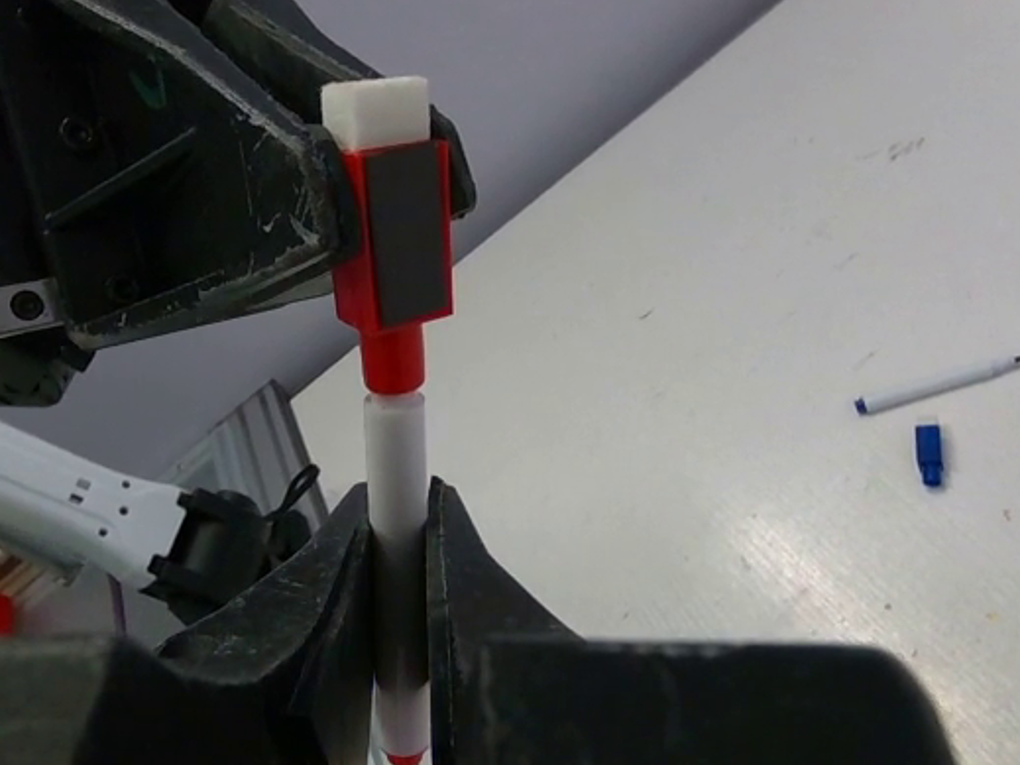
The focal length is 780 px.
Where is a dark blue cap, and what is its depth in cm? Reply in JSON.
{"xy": [928, 453], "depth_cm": 42.1}
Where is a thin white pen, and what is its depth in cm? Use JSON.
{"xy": [942, 386], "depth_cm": 44.6}
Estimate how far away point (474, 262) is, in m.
0.770
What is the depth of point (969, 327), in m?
0.458
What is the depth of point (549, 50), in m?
0.739
